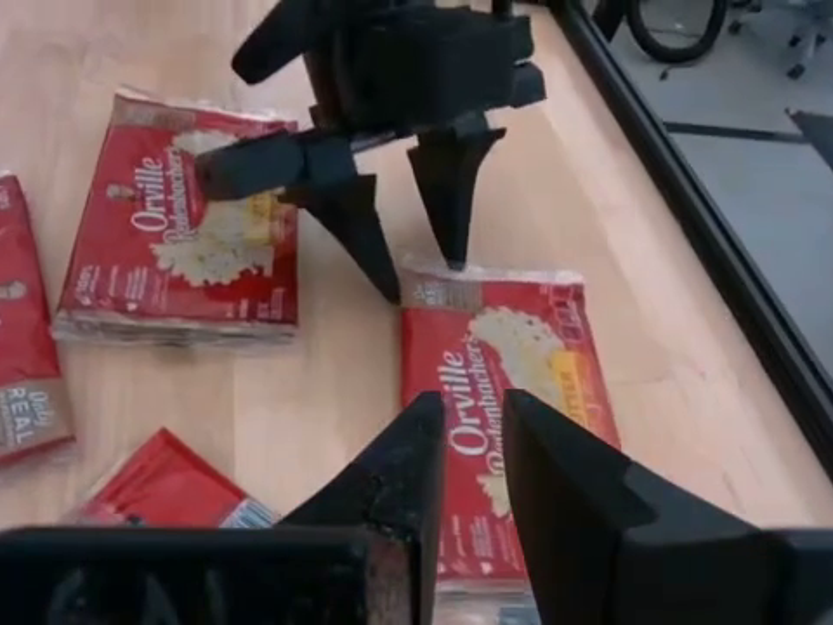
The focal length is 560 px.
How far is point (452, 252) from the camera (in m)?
0.32
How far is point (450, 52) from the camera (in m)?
0.21
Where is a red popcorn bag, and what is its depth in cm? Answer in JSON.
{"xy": [163, 492], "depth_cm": 21.5}
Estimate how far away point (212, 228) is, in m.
0.29
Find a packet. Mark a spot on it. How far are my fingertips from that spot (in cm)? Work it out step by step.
Where the fingertips would meet: pixel (471, 410), depth ~ 10.9 cm
Packet: pixel (183, 261), depth ~ 27.5 cm
Ahead = object depth - fingertip depth = 27.5 - 10.9 = 16.6 cm
Right of the fingertips ~ -12.6 cm
Down from the fingertips ~ -4.5 cm
Distance = sqrt(ahead**2 + right**2 + down**2) = sqrt(16.6**2 + (-12.6)**2 + (-4.5)**2) = 21.3 cm
